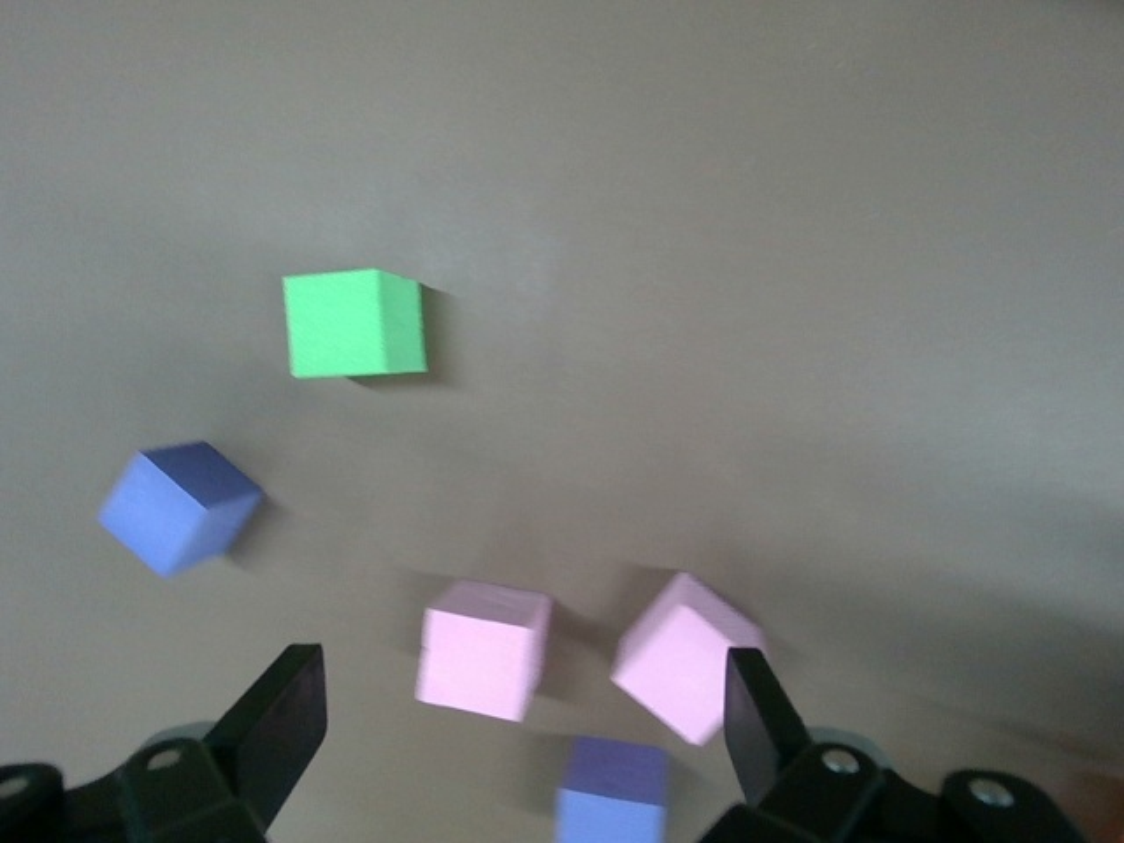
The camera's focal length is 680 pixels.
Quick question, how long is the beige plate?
I don't see any beige plate in this image.
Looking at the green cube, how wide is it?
Roughly 6.1 cm.
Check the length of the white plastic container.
I can't answer that: there isn't a white plastic container in the photo.
